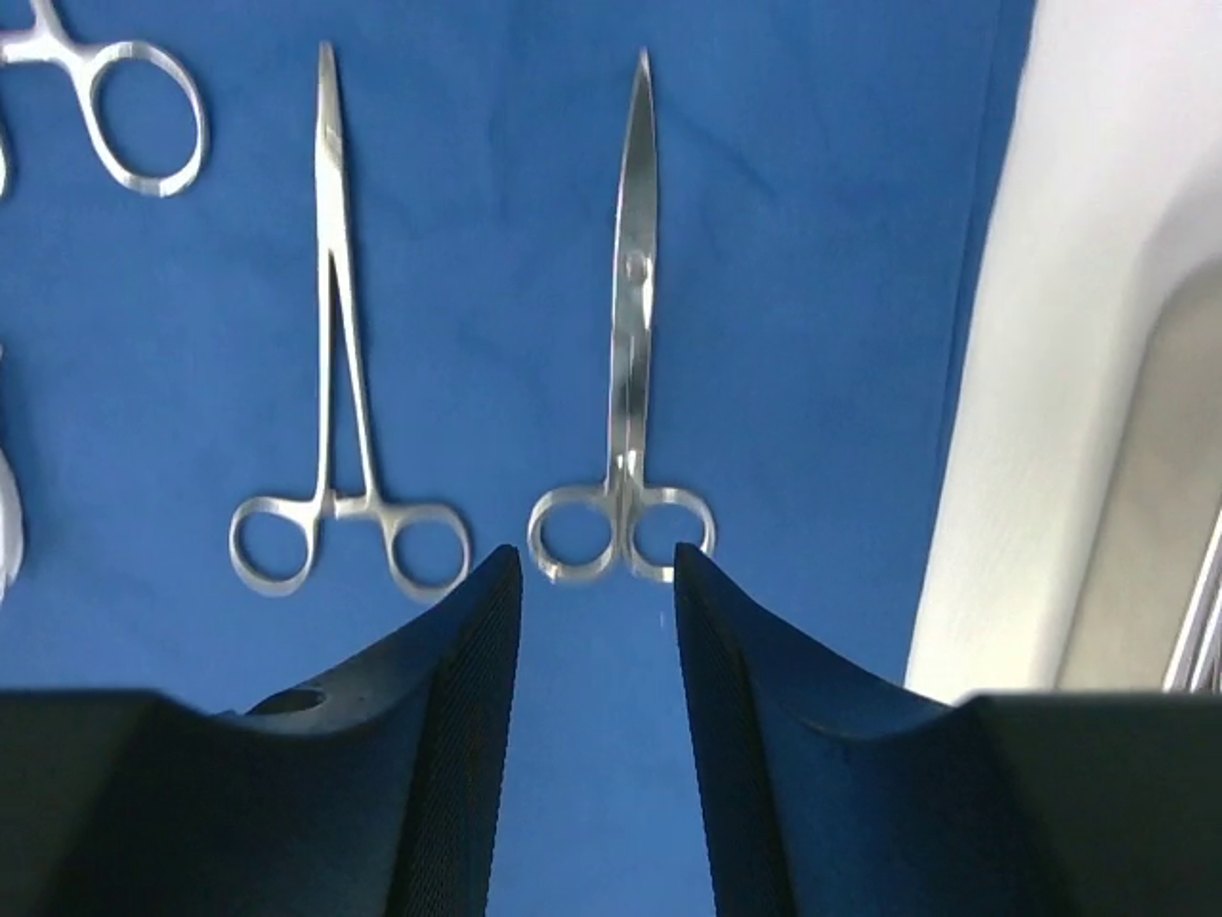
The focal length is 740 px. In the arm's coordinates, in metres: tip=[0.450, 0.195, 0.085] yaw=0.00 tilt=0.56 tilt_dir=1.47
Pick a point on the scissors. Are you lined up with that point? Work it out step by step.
Scissors: at (632, 287)
Going straight down, the gripper lands at: (587, 465)
Gap right in the picture ≈ 0.012 m
Gap up in the picture ≈ 0.048 m
Picture right, in the arm's axes = (cos(yaw), sin(yaw)) = (cos(0.00), sin(0.00)) = (1.000, 0.000)
Picture up, in the arm's axes = (-sin(yaw), cos(yaw)) = (0.000, 1.000)
Move = gap right × picture right + gap up × picture up = 0.012 × (1.000, 0.000) + 0.048 × (0.000, 1.000) = (0.012, 0.048) m
New position = tip + move = (0.450, 0.195) + (0.012, 0.048) = (0.462, 0.243) m
Distance to move = √(0.012² + 0.048²) = 0.049 m
Lined up (within 0.02 m)? 0.049 ≥ 0.02, so no
